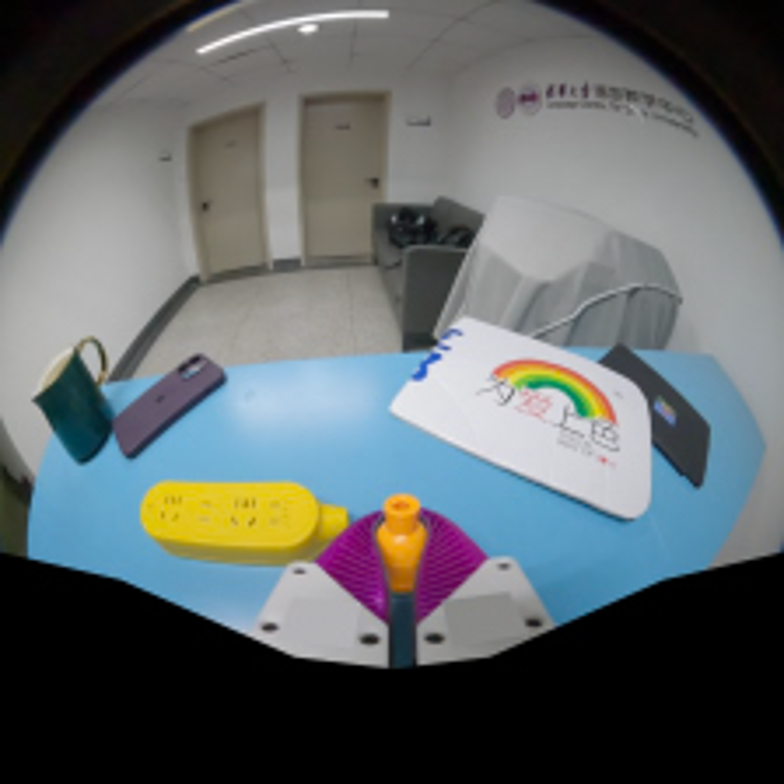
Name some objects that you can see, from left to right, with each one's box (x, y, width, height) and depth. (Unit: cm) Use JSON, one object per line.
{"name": "purple smartphone", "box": [112, 354, 112, 104], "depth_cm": 31.2}
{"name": "yellow power strip", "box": [140, 483, 210, 84], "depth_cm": 17.3}
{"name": "beige door", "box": [192, 108, 74, 168], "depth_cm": 264.9}
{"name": "beige door", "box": [301, 94, 87, 165], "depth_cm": 234.5}
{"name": "gray sofa", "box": [371, 196, 112, 154], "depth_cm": 152.9}
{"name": "black bag", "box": [388, 206, 50, 42], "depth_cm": 224.0}
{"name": "white rainbow board", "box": [392, 318, 259, 200], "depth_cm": 28.7}
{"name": "gray fabric cover", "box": [434, 203, 245, 147], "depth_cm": 57.9}
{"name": "black bag", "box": [438, 224, 38, 24], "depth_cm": 184.2}

